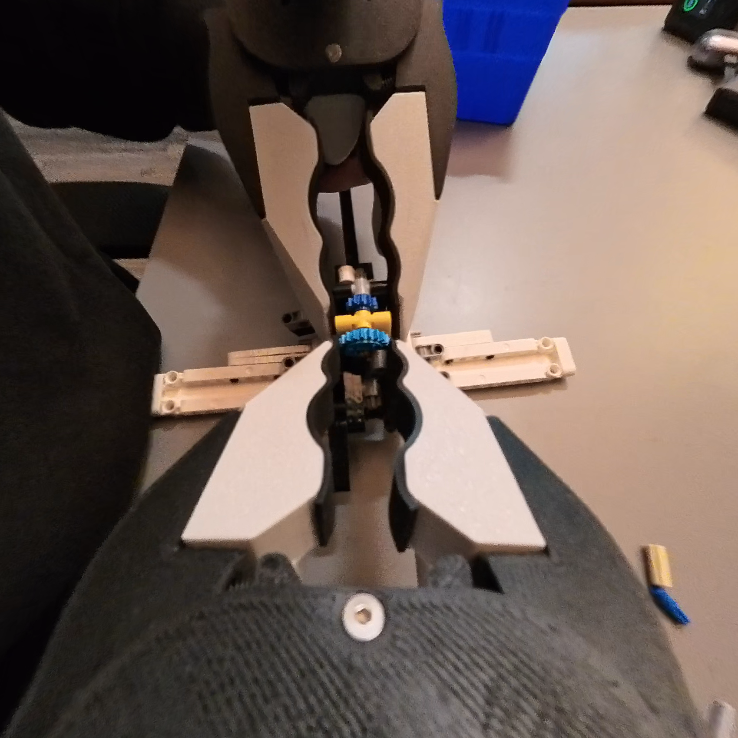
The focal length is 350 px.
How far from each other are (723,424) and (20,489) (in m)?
0.323

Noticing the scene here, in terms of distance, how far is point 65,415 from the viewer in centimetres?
14.4

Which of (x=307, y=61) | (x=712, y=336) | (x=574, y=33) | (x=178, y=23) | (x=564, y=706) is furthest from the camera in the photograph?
(x=574, y=33)

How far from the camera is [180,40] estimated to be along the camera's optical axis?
203mm

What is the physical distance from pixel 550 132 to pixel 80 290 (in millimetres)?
383

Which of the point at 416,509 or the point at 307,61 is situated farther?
the point at 307,61

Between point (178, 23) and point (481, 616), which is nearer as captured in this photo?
point (481, 616)

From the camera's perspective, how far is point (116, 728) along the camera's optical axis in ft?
0.128

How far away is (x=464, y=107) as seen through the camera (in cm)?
32.0

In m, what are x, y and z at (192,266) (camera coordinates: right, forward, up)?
(-0.122, 0.242, 0.070)

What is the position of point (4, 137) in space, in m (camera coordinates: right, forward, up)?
(-0.156, 0.150, 0.098)

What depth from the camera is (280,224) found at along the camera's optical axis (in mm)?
144

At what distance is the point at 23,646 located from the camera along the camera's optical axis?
4.70 inches

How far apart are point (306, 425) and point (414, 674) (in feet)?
0.182

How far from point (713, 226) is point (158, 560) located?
38.5cm

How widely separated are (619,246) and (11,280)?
0.344 meters

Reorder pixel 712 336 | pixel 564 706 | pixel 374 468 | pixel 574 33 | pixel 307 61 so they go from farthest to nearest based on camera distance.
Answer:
pixel 574 33, pixel 712 336, pixel 374 468, pixel 307 61, pixel 564 706

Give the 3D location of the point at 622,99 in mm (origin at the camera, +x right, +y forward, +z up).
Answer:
(248, 351, 263)

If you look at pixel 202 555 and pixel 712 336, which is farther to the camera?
pixel 712 336

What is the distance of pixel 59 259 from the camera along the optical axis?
16.0cm

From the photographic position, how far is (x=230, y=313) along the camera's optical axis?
22.3 centimetres

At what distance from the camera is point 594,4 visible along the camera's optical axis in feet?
1.540

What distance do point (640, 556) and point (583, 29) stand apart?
571 mm
